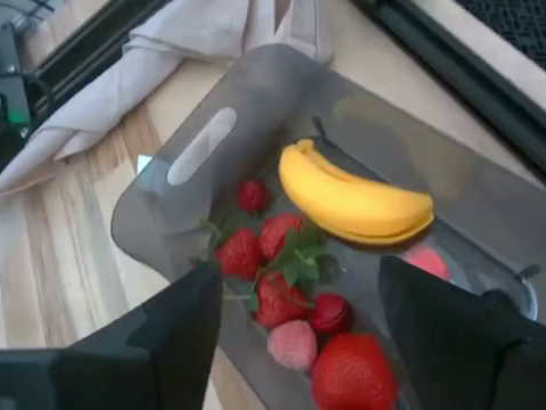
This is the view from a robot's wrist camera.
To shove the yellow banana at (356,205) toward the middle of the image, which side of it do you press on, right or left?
right
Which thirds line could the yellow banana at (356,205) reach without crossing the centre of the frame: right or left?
right
